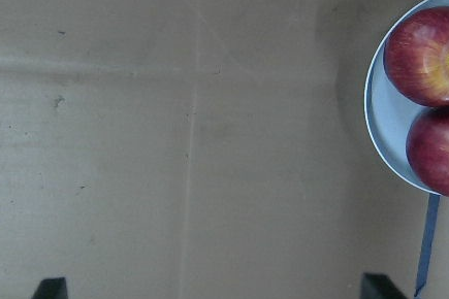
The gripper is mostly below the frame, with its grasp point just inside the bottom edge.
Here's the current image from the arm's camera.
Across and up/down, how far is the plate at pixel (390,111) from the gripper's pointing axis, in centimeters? 17.4 right; 3.4 up
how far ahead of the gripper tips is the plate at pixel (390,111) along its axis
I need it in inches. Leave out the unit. 10.5
